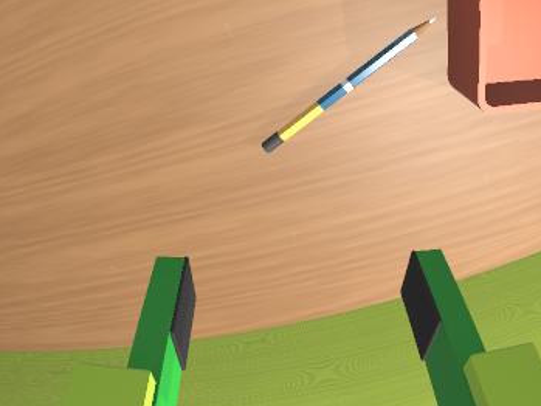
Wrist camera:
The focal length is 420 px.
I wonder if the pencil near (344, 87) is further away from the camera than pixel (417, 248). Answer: no
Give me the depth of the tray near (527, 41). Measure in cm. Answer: Maybe 23.2 cm.
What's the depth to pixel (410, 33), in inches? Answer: The depth is 9.0 in.
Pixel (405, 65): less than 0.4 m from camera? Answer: yes
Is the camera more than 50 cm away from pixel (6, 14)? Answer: no
